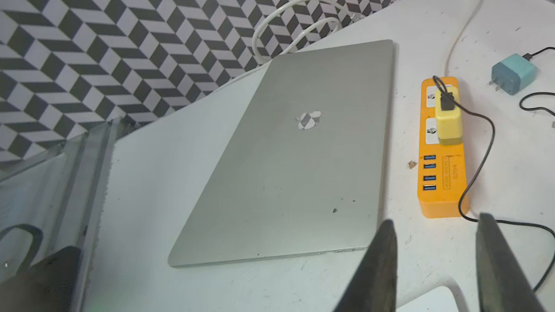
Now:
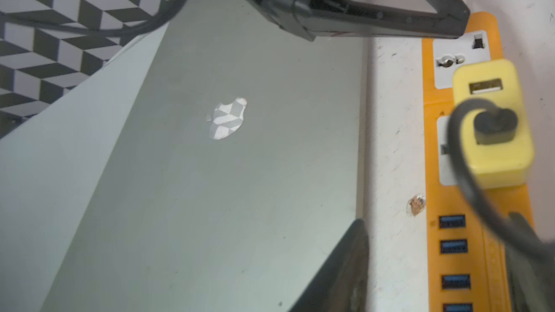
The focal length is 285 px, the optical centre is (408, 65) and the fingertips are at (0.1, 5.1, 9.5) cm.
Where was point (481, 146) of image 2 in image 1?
[442, 111]
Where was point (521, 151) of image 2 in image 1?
[456, 113]
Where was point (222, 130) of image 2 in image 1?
[306, 125]
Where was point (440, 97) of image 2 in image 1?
[427, 109]
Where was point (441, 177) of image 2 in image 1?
[426, 141]
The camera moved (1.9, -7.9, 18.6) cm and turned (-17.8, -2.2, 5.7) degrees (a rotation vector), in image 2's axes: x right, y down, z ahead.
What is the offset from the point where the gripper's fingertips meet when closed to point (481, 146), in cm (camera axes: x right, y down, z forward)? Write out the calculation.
Same point in image 1: (442, 111)
Lens distortion: small
Corrected for the turn = (442, 111) rotated by (17.8, 2.2, -5.7) degrees = (453, 18)
Shift in y = 18 - 146 = -128 px
Pixels from centre = 18 - 65 = -47 px
Depth = (focal length × move down - pixels from centre × move ahead) / shift = (285 × (-7.9) - (-47) × 18.6) / (-128) = (-2251.5 - (-874.2)) / (-128) = -1377.3 / (-128) = 10.8 cm
Right of the camera ≈ 2.8 cm
Down from the camera ≈ 2.9 cm
From the fingertips = (right, down, depth) - fingertips = (2.8, 2.9, 10.8) - (0.1, 5.1, 9.5) = (2.7, -2.2, 1.3) cm
Is that point where the fingertips would close? no
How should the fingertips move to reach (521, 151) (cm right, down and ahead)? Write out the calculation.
Same point in image 1: (456, 113)
Lens distortion: small
Corrected for the turn = (456, 113) rotated by (17.8, 2.2, -5.7) degrees = (467, 18)
Shift in y = 18 - 151 = -133 px
Pixels from centre = 18 - 65 = -47 px
Depth = (focal length × move down - pixels from centre × move ahead) / shift = (285 × (-7.9) - (-47) × 18.6) / (-133) = (-2251.5 - (-874.2)) / (-133) = -1377.3 / (-133) = 10.4 cm
Right of the camera ≈ 4.1 cm
Down from the camera ≈ 2.9 cm
From the fingertips = (right, down, depth) - fingertips = (4.1, 2.9, 10.4) - (0.1, 5.1, 9.5) = (4.0, -2.2, 0.9) cm
Is that point where the fingertips would close? no
